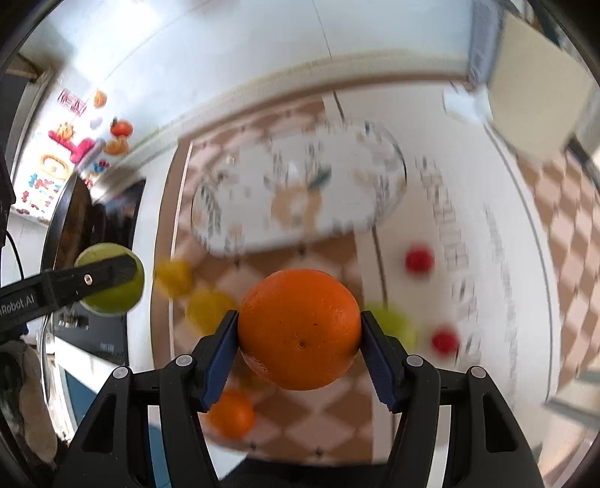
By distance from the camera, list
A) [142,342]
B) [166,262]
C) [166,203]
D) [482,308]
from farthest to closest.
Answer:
[166,203]
[142,342]
[166,262]
[482,308]

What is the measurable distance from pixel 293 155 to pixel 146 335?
0.348 m

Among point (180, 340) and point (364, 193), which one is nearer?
point (364, 193)

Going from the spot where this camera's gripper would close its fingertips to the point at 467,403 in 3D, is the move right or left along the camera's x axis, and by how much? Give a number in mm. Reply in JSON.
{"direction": "right", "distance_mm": 53}

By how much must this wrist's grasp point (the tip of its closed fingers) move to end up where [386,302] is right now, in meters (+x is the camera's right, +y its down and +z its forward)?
(0.086, 0.010, 0.084)

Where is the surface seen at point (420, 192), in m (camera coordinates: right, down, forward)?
(0.139, -0.072, 0.231)

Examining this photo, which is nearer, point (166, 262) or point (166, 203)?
point (166, 262)

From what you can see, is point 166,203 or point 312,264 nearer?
point 312,264

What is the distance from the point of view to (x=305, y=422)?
0.200 meters

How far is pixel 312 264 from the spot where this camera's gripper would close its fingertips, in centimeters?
12.1

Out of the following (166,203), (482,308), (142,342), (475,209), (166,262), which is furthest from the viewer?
(166,203)

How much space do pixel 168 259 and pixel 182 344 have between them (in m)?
0.130

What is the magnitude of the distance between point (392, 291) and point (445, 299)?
5.8cm

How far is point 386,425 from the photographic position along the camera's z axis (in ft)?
0.576

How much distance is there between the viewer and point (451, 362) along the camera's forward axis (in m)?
0.175

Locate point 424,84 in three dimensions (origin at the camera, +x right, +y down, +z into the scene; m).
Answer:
(0.215, -0.290, 0.271)

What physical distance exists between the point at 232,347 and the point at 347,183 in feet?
0.711

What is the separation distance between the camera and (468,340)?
0.175 metres

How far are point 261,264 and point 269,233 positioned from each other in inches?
1.44

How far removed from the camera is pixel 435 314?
19.4 cm

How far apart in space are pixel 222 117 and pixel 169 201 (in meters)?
0.190

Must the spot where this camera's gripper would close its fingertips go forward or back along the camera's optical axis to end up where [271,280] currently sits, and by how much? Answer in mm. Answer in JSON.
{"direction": "back", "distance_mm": 29}

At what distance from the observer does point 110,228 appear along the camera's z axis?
404 millimetres

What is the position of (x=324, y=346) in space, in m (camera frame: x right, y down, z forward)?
(0.010, 0.036, 0.085)

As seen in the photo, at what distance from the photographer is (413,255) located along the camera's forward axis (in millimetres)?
207

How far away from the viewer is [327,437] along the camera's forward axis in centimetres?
18.8

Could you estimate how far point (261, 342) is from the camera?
0.291ft
